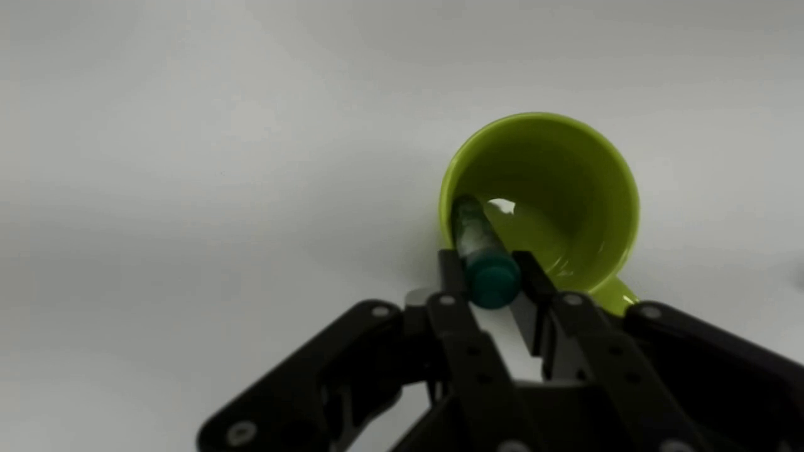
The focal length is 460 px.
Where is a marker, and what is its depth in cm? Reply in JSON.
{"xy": [478, 245], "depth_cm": 15.9}
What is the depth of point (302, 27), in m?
0.313
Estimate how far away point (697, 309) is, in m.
0.278
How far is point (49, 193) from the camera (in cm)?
31.7
